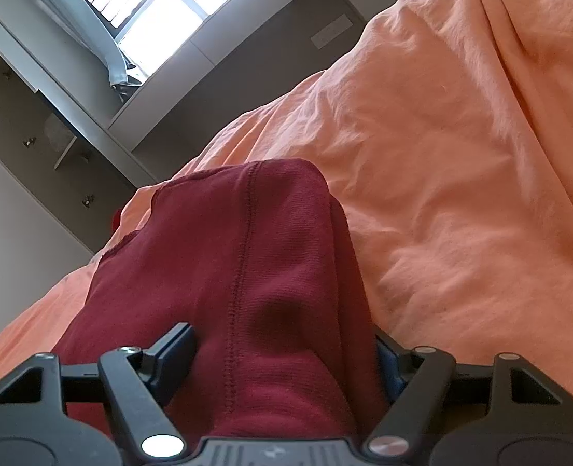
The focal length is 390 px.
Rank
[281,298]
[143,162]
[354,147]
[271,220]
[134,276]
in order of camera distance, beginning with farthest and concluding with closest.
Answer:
[143,162], [354,147], [134,276], [271,220], [281,298]

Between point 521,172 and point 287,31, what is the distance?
7.082 ft

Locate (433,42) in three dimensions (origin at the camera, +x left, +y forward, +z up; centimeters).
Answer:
(-11.2, 25.1, 14.4)

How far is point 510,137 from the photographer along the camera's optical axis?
0.558 ft

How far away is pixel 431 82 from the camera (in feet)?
0.792

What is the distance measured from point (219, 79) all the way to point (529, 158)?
225.7 centimetres

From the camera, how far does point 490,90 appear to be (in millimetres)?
188

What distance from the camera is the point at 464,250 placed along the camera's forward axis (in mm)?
165

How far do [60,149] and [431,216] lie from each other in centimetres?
248.9

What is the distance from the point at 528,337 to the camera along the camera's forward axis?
0.391 ft

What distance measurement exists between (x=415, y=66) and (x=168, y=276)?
225 mm

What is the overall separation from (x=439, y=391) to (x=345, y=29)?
2.255 m

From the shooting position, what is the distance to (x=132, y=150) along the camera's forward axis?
193.6 centimetres

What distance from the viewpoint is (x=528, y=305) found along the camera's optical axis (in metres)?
0.128

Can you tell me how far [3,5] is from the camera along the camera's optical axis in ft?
5.134

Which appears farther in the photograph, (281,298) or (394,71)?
(394,71)

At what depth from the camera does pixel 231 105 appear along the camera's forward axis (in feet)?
7.437

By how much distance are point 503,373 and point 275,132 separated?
438 mm

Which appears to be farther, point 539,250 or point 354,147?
point 354,147

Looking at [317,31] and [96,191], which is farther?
[96,191]

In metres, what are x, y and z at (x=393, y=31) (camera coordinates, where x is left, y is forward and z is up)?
(-0.094, 0.297, 0.177)

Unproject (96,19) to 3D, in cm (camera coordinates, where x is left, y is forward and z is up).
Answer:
(116.6, 191.6, 133.6)

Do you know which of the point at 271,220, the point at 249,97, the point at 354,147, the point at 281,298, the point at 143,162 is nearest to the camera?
the point at 281,298
